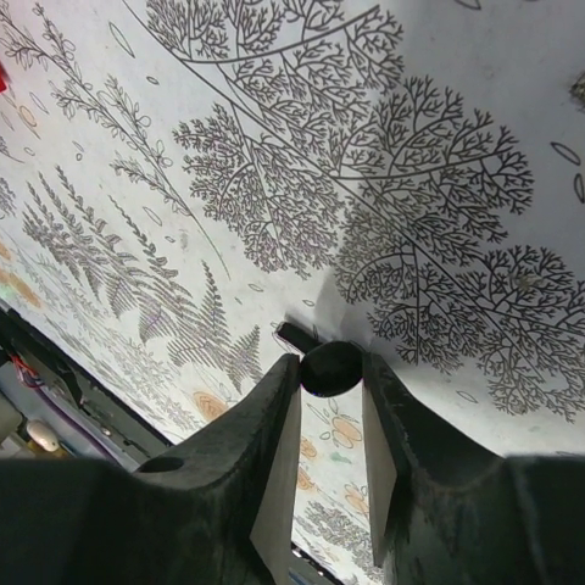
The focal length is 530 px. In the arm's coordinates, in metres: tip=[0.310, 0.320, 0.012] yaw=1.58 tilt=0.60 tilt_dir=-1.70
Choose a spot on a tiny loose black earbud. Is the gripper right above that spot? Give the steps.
Tiny loose black earbud: at (332, 365)
Where the gripper would land: (332, 363)
Error right in the picture ≈ 0.001 m
Error up in the picture ≈ 0.001 m
Picture right, in the arm's axes = (cos(yaw), sin(yaw)) = (cos(1.58), sin(1.58)) = (-0.009, 1.000)
Picture up, in the arm's axes = (-sin(yaw), cos(yaw)) = (-1.000, -0.009)
Move = error right × picture right + error up × picture up = 0.001 × (-0.009, 1.000) + 0.001 × (-1.000, -0.009) = (-0.001, 0.001) m
Target = tip + move = (0.310, 0.320) + (-0.001, 0.001) = (0.309, 0.321) m
Length of the move = √((-0.001)² + 0.001²) = 0.001 m
Lined up (within 0.02 m)? 0.001 < 0.02, so yes
